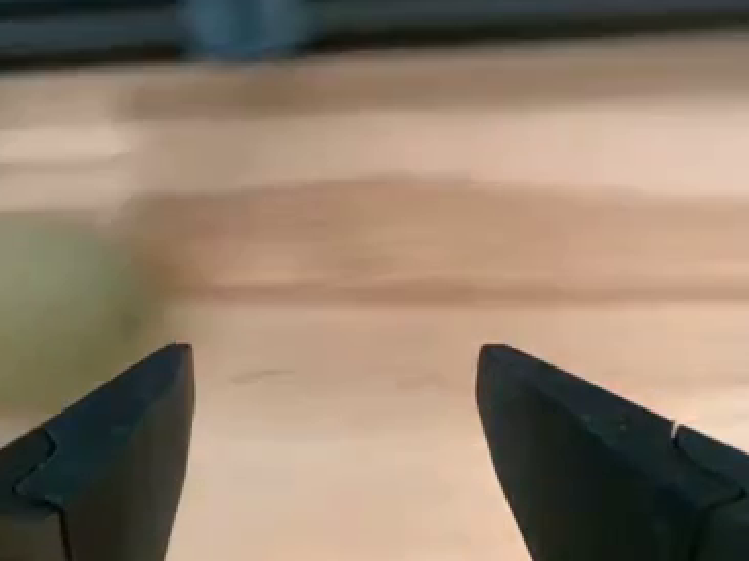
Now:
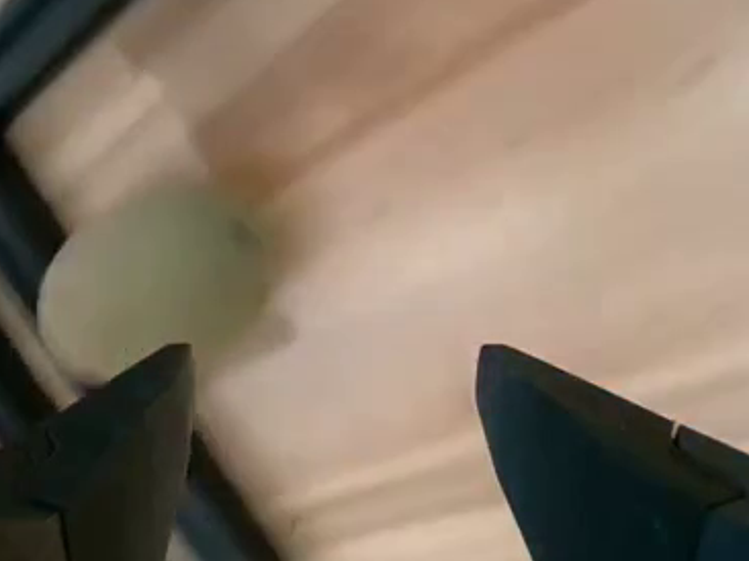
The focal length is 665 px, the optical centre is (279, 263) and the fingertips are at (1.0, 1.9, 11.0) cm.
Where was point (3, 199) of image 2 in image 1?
out of view
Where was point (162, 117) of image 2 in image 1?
[111, 171]
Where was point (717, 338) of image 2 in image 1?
out of view
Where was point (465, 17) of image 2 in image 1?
[437, 260]
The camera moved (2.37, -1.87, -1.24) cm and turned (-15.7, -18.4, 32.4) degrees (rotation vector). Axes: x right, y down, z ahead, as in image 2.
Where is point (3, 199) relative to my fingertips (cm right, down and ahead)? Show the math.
Same point in image 1: out of view, so can't triangulate
Estimated depth ≈ 20.8 cm
Right of the camera = (x − centre x) × depth / focal length = (3 − 279) × 20.8 / 665 = -8.6 cm
Down from the camera = (y − centre y) × depth / focal length = (199 − 263) × 20.8 / 665 = -2.0 cm
From the fingertips = (right, down, depth) − fingertips = (-8.6, -2.0, 20.8) − (1.0, 1.9, 11.0) = (-9.6, -3.9, 9.8) cm
Would closing now pinch that exact spot? no
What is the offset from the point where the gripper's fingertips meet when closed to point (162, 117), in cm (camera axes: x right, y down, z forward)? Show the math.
Same point in image 1: (111, 171)
Lens distortion: small
Without the rotation = (111, 171) rotated by (15.7, 18.4, -32.4) degrees = (240, 40)
Parallax in x = 240 − 162 = 78 px
Pixels from centre = 240 − 279 = -39 px
Depth = (focal length × move right − pixels from centre × move ahead) / parallax = (665 × 2.37 − (-39) × (-1.24)) / 78 = (1576.05 − 48.36) / 78 = 1527.69 / 78 = 19.6 cm
Right of the camera = (x − centre x) × depth / focal length = (162 − 279) × 19.6 / 665 = -3.4 cm
Down from the camera = (y − centre y) × depth / focal length = (117 − 263) × 19.6 / 665 = -4.3 cm
From the fingertips = (right, down, depth) − fingertips = (-3.4, -4.3, 19.6) − (1.0, 1.9, 11.0) = (-4.4, -6.2, 8.6) cm
Would closing now pinch that exact spot? no
